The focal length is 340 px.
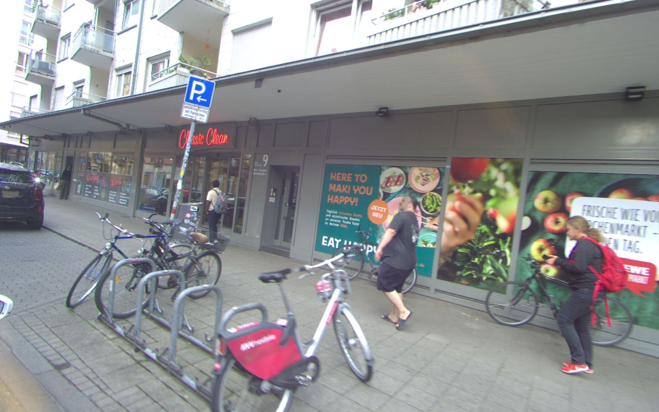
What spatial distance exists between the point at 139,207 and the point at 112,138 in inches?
161

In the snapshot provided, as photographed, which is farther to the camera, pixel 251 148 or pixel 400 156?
pixel 251 148

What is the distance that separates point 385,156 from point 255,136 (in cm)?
410

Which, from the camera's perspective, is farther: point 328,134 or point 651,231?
point 328,134

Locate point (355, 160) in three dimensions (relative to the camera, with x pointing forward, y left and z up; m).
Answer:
(7.24, -0.53, 1.12)

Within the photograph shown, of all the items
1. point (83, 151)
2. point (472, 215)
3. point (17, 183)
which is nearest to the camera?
point (472, 215)

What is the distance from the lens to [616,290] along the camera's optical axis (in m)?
3.40

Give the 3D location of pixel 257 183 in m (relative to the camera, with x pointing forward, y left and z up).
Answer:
(9.14, 1.98, 0.82)

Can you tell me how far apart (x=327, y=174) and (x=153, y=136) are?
8.47 meters

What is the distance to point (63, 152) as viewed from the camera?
61.5 feet

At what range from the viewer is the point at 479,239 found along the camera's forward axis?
570cm

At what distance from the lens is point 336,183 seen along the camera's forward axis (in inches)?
298

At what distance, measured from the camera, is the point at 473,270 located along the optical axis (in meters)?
5.73

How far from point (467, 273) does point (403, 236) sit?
2081 mm

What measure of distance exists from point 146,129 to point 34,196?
17.9 feet

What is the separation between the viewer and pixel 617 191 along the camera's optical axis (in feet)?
15.5

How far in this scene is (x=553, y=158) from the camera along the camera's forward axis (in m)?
5.16

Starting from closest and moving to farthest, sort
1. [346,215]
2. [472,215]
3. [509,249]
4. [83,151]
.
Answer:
[509,249]
[472,215]
[346,215]
[83,151]

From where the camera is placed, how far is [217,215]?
29.1 ft

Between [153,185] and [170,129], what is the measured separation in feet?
7.37

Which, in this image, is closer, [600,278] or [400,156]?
[600,278]

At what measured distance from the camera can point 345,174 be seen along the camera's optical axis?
7427mm

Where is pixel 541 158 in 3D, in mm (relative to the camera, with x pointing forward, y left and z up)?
(5244, -3257, 851)
